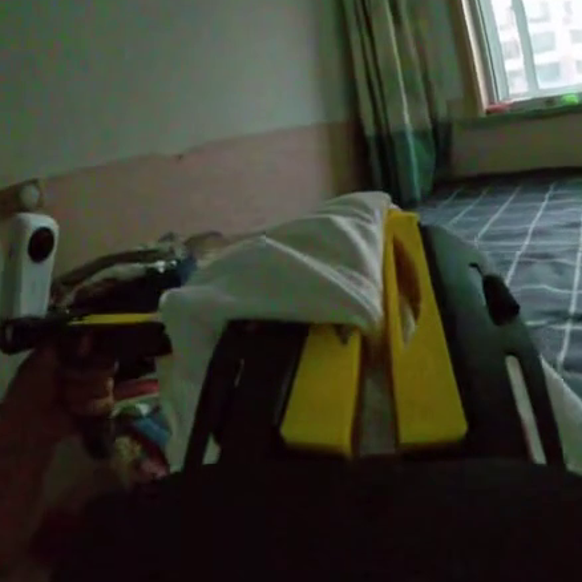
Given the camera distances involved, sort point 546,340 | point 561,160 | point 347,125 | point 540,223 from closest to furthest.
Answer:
point 546,340
point 540,223
point 561,160
point 347,125

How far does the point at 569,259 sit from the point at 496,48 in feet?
7.06

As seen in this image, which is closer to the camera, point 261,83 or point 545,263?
point 545,263

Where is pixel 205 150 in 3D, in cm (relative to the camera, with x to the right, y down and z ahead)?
(-51.2, -75.9, 202.3)

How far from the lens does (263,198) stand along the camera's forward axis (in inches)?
89.70

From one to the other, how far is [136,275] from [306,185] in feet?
5.22

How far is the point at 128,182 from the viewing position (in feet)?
5.87

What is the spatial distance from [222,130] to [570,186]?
2.18 metres

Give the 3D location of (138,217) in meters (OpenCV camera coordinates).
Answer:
(-0.784, -0.338, 1.842)

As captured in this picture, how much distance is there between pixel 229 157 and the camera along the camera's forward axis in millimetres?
2118

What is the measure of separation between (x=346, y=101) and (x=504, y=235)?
175.7 centimetres

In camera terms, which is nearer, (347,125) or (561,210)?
(561,210)

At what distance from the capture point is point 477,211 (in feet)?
6.31

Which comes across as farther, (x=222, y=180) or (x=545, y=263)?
(x=222, y=180)

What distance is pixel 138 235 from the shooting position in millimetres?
1843

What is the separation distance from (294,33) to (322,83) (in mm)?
420

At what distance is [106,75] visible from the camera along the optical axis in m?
1.63

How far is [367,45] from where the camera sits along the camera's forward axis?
2.40m

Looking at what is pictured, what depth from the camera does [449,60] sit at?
7.500ft

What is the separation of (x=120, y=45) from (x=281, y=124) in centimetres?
111.5

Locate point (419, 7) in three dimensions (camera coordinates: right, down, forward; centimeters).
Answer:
(88.5, -218.7, 221.0)

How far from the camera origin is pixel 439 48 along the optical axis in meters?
2.29

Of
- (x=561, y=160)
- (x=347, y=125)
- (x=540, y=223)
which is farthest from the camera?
(x=347, y=125)
